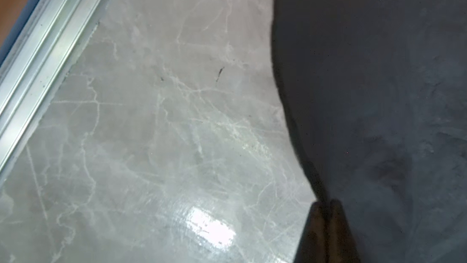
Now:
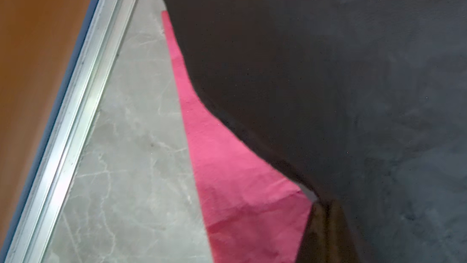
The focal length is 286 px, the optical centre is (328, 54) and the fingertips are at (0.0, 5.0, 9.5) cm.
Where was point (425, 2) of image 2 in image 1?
out of view
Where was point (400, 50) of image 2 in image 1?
out of view
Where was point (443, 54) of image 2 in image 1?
out of view
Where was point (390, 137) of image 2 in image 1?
out of view
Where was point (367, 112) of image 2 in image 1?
[448, 82]
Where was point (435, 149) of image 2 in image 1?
out of view
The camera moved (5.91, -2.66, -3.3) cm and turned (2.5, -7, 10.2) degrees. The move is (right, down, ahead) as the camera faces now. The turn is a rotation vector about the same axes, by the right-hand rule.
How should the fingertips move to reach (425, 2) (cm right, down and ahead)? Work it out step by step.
Match in image 1: out of view, so can't triangulate
Depth by eye ≈ 16.5 cm
Right of the camera ≈ 5.6 cm
Down from the camera ≈ -2.8 cm
Offset = (right, down, depth) - fingertips = (5.6, -2.8, 16.5) - (0.0, 5.0, 9.5) = (5.6, -7.8, 7.0) cm
Is that point where the fingertips would close? no
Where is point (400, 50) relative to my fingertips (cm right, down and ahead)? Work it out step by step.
Match in image 1: out of view, so can't triangulate
Depth by eye ≈ 16.7 cm
Right of the camera = (x - centre x) × depth / focal length = (400 - 328) × 16.7 / 286 = 4.2 cm
Down from the camera = (y - centre y) × depth / focal length = (50 - 54) × 16.7 / 286 = -0.2 cm
Offset = (right, down, depth) - fingertips = (4.2, -0.2, 16.7) - (0.0, 5.0, 9.5) = (4.2, -5.2, 7.2) cm
Is that point where the fingertips would close? no
